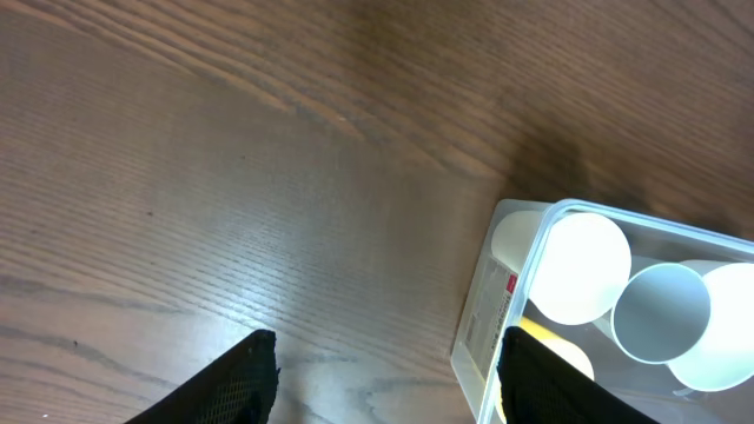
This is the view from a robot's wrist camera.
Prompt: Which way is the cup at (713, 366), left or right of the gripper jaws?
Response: right

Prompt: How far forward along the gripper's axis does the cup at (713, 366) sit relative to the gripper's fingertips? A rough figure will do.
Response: 171 millimetres

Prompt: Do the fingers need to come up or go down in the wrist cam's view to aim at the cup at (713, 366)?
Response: down

